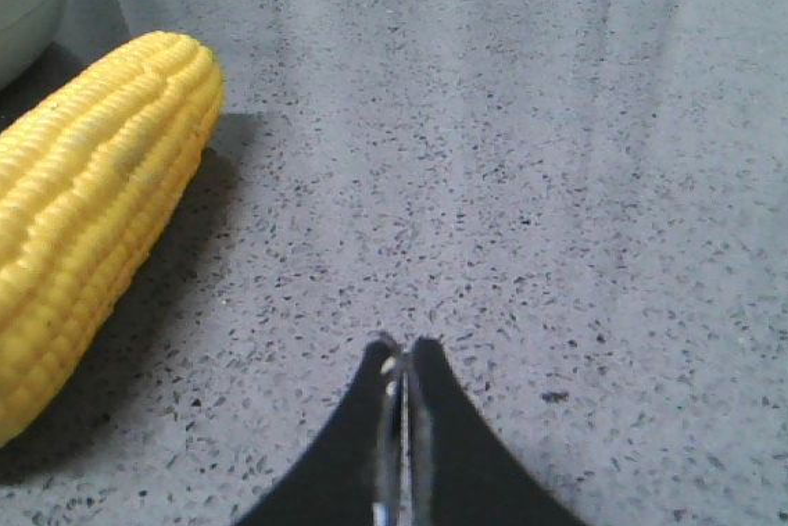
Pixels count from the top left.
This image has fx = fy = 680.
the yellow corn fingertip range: 94 mm
